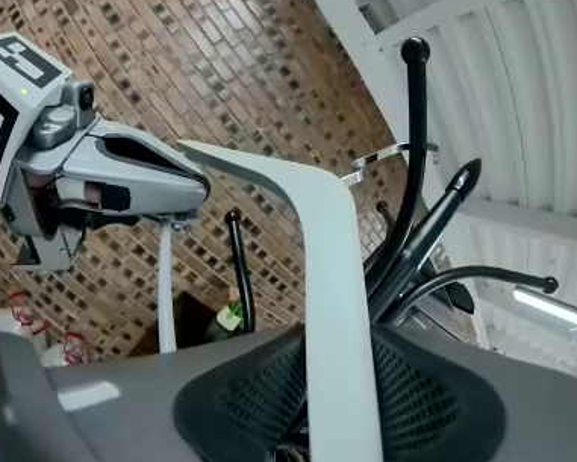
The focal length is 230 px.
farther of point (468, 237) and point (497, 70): point (468, 237)
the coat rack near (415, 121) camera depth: 5.6 inches
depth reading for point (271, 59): 34.3 inches
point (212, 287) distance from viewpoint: 42.2 inches
